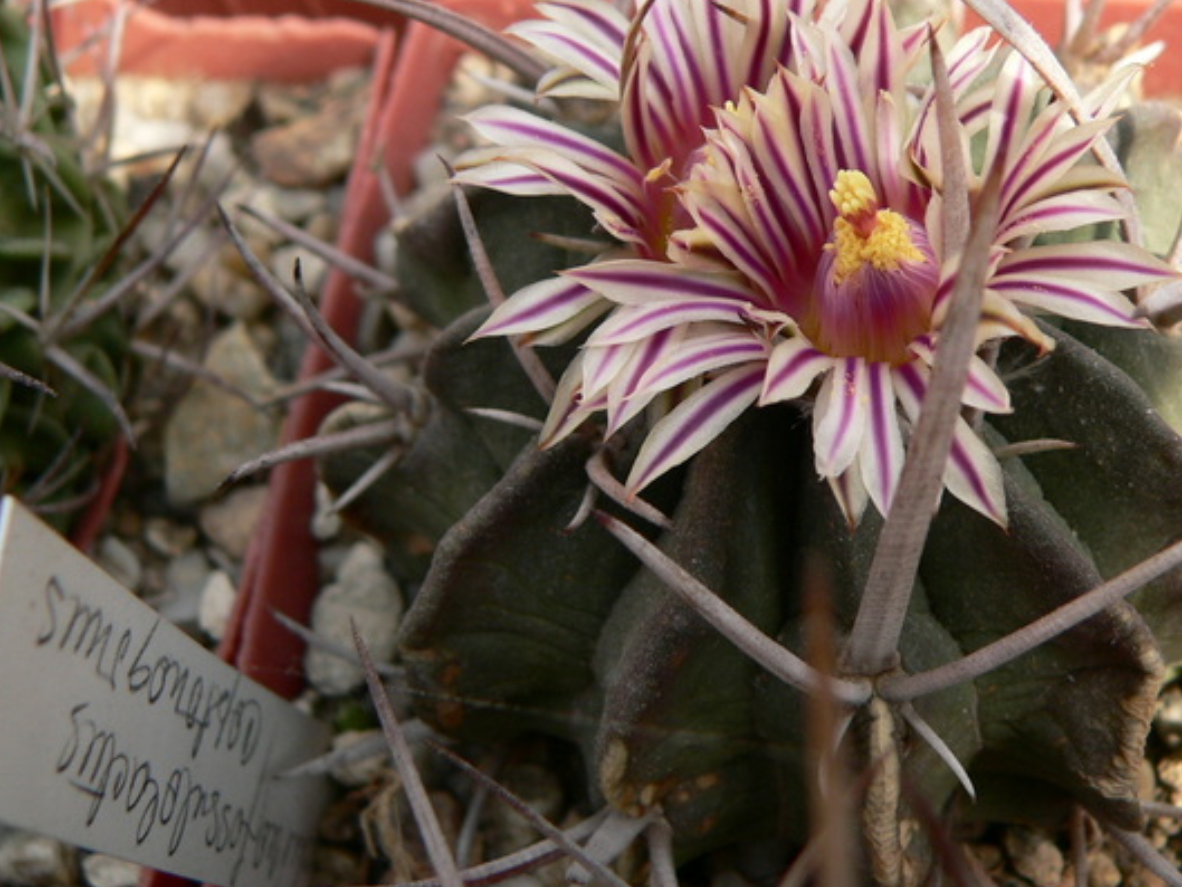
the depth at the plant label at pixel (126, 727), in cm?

13.9

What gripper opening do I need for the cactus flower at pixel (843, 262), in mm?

38

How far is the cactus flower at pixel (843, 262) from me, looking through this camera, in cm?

13.2

